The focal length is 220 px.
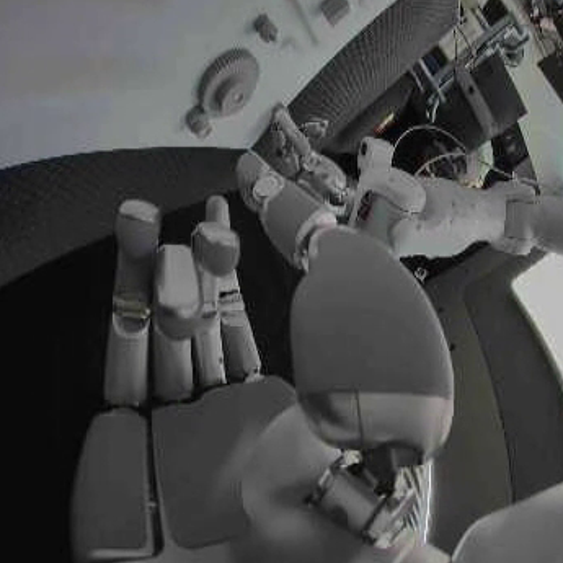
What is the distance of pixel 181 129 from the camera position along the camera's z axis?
0.179m

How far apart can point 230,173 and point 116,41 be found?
1.013 ft

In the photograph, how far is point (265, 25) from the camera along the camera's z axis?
0.118 m

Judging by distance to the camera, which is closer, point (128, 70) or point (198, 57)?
point (128, 70)

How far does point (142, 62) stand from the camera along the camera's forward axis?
0.093m

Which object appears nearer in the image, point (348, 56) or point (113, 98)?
point (113, 98)

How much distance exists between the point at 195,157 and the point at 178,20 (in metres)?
0.168

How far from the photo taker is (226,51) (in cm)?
13.2

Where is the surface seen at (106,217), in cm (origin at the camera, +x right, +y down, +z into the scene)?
(-20.8, -5.6, 20.4)

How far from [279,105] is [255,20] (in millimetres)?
151

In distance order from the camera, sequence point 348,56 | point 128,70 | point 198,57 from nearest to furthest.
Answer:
1. point 128,70
2. point 198,57
3. point 348,56

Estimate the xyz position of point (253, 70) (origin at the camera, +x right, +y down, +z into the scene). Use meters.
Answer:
(-0.023, -0.151, 0.158)

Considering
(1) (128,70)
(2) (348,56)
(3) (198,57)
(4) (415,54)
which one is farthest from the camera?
(4) (415,54)

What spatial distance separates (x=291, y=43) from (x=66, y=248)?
0.314 meters

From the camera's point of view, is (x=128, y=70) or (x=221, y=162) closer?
(x=128, y=70)

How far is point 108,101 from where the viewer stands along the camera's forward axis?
9.6 cm

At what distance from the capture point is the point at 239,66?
0.468 feet

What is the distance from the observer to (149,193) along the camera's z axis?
0.234m

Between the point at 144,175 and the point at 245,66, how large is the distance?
144 mm

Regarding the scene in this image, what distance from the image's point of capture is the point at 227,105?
0.544 ft

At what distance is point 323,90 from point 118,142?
32.4cm

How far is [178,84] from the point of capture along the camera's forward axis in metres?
0.130

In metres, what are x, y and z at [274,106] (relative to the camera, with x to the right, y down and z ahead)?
(-0.006, -0.194, 0.265)
